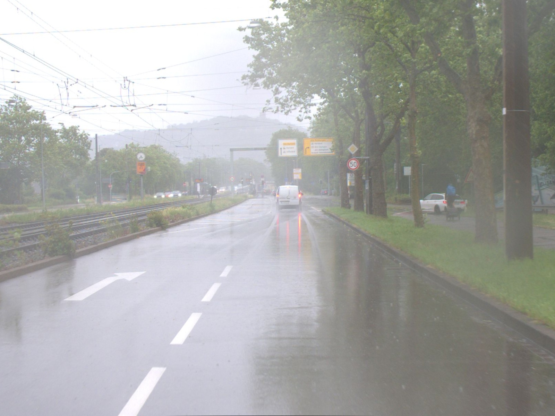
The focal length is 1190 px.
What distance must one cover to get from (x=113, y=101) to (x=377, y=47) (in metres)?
29.7

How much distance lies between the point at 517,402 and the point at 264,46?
5663cm

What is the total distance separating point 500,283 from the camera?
1582cm

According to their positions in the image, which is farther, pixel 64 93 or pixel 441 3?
pixel 441 3

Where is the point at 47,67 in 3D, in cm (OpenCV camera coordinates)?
(-365, -221, 1879)

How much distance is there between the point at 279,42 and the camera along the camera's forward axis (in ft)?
206

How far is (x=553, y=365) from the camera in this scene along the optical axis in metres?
9.03

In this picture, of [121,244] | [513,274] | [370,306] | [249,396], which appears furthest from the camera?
[370,306]

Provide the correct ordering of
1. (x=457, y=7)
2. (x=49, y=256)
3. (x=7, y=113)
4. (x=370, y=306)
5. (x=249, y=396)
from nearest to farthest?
(x=249, y=396), (x=7, y=113), (x=49, y=256), (x=457, y=7), (x=370, y=306)

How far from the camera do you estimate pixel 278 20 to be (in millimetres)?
63528

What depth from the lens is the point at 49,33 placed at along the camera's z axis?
61.3 feet

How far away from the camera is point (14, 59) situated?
18.5 meters

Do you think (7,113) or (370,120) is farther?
(370,120)

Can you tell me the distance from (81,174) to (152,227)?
67.9 feet

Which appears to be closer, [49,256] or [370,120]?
[49,256]

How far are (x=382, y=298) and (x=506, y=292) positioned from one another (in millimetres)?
35910

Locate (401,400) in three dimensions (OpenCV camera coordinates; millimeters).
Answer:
(884, 1369, 8504)

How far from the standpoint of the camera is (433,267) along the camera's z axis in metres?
21.2

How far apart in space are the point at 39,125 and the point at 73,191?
1164mm

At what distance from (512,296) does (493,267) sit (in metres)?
4.84

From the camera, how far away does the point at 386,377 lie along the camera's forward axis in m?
9.37

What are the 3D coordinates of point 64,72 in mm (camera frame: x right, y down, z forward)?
(-3394, -2141, 18867)

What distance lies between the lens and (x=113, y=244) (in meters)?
29.5
